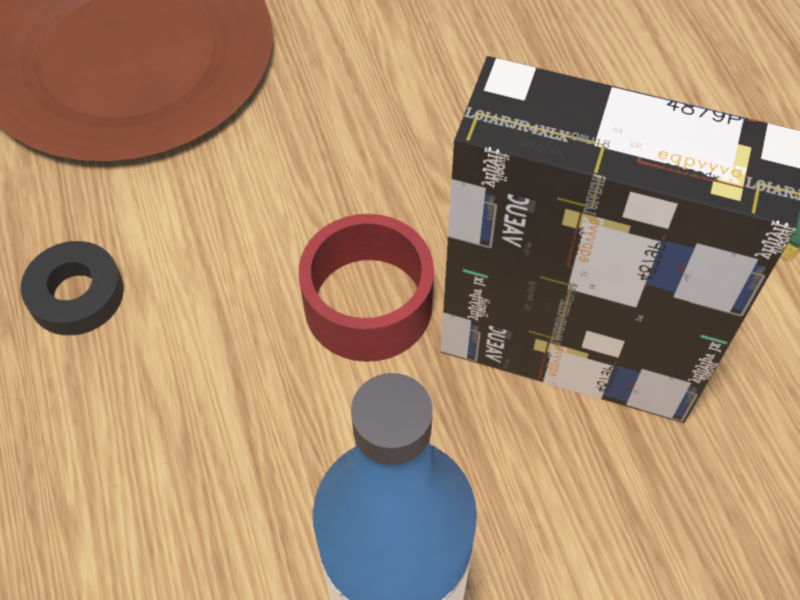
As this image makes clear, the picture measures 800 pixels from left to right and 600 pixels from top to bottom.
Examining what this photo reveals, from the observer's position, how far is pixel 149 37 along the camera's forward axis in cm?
87.9

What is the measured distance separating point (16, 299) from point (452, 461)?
0.412m

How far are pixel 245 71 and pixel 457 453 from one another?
367 mm

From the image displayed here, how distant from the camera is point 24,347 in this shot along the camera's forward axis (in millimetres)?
734

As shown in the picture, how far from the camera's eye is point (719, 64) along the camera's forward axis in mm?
866

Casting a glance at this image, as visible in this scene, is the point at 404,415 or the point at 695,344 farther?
the point at 695,344

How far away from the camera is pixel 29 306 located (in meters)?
0.729

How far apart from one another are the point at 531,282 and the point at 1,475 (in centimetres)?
37.1

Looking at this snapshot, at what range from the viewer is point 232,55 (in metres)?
0.860

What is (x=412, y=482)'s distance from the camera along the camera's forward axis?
40.8 centimetres

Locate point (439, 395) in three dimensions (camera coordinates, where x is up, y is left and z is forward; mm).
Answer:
(-66, -27, 713)

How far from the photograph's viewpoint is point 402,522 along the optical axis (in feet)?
1.417

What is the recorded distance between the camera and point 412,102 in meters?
0.846

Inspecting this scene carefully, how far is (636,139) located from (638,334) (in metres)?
0.144

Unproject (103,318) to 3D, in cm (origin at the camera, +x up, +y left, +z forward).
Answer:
(-1.3, 21.1, 73.8)

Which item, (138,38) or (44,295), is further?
(138,38)

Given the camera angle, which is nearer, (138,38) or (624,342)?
(624,342)

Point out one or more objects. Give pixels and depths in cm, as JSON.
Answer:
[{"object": "bottle", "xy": [394, 503], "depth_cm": 42.1}, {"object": "box", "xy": [609, 234], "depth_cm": 55.2}]
